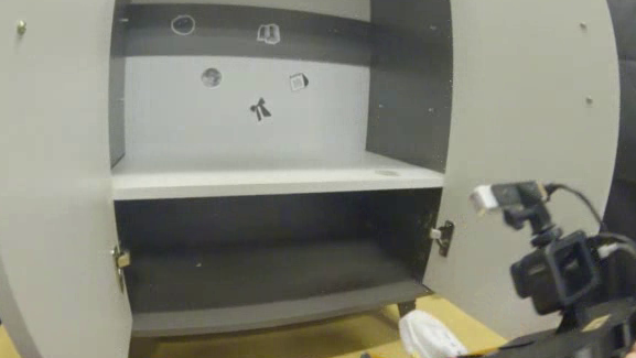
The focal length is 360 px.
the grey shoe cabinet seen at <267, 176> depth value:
0.41 m
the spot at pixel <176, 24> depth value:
0.52 m
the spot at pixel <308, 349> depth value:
0.49 m
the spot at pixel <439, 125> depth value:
0.51 m
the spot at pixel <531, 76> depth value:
0.35 m
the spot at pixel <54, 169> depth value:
0.18 m
